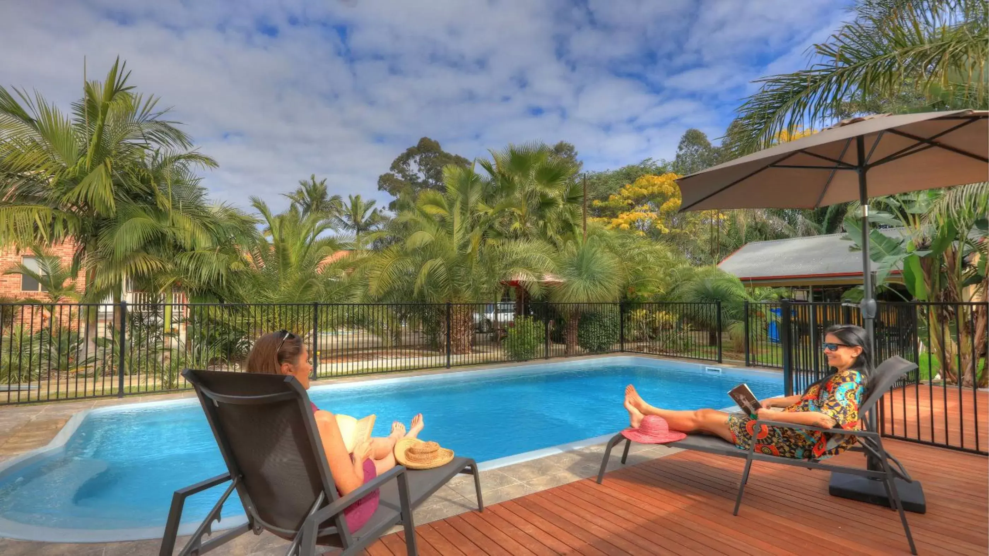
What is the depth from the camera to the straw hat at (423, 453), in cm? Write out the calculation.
Edges: (394, 447), (452, 459)
Real size across the line of sight ~ 35.1 cm
Size in the image = sqrt((452 - 394)**2 + (459 - 447)**2) = 59 px
Focal length ~ 470 px
Depth = focal length * real size / size in the image = 470 * 35.1 / 59 = 279.6 cm
